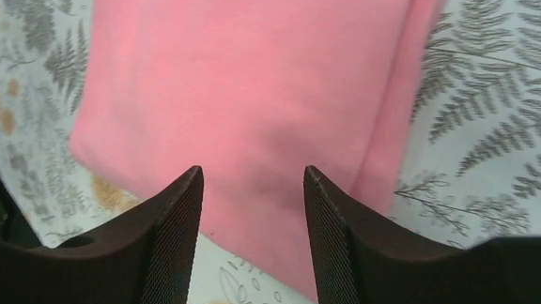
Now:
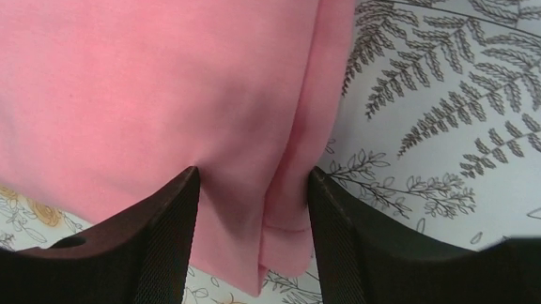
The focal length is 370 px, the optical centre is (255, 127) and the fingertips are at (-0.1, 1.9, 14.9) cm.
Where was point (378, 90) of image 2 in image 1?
[441, 120]
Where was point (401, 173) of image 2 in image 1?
[459, 192]
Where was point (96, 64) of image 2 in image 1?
[218, 87]
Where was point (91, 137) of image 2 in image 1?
[202, 144]
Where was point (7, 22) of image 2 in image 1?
[156, 57]
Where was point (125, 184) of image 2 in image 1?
[221, 185]
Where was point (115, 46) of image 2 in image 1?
[235, 75]
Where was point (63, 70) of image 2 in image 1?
[191, 92]
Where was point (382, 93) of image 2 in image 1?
[444, 122]
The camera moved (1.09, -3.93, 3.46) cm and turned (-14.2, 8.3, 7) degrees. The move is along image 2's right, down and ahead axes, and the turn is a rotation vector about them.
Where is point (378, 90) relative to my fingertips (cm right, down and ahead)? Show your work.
In image 1: (441, 120)
Lens distortion: small
Without the rotation = (441, 120) rotated by (14.2, -8.3, -7) degrees = (376, 10)
Shift in y = 10 - 90 = -80 px
Pixels from centre = 10 - 127 = -117 px
Depth = (focal length * move down - pixels from centre * move ahead) / shift = (370 * (-3.93) - (-117) * 3.46) / (-80) = (-1454.1 - (-404.82)) / (-80) = -1049.28 / (-80) = 13.1 cm
Right of the camera = (x - centre x) * depth / focal length = (378 - 255) * 13.1 / 370 = 4.4 cm
Down from the camera = (y - centre y) * depth / focal length = (90 - 127) * 13.1 / 370 = -1.3 cm
From the fingertips = (right, down, depth) - fingertips = (4.4, -1.3, 13.1) - (-0.1, 1.9, 14.9) = (4.5, -3.2, -1.8) cm
Would the fingertips close on that exact spot? no
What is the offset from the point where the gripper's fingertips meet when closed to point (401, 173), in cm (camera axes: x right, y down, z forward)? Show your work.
In image 1: (459, 192)
Lens distortion: small
Without the rotation = (459, 192) rotated by (14.2, -8.3, -7) degrees = (394, 78)
Shift in y = 78 - 173 = -95 px
Pixels from centre = 78 - 127 = -49 px
Depth = (focal length * move down - pixels from centre * move ahead) / shift = (370 * (-3.93) - (-49) * 3.46) / (-95) = (-1454.1 - (-169.54)) / (-95) = -1284.56 / (-95) = 13.5 cm
Right of the camera = (x - centre x) * depth / focal length = (401 - 255) * 13.5 / 370 = 5.3 cm
Down from the camera = (y - centre y) * depth / focal length = (173 - 127) * 13.5 / 370 = 1.7 cm
From the fingertips = (right, down, depth) - fingertips = (5.3, 1.7, 13.5) - (-0.1, 1.9, 14.9) = (5.4, -0.2, -1.4) cm
Would the fingertips close on that exact spot? no
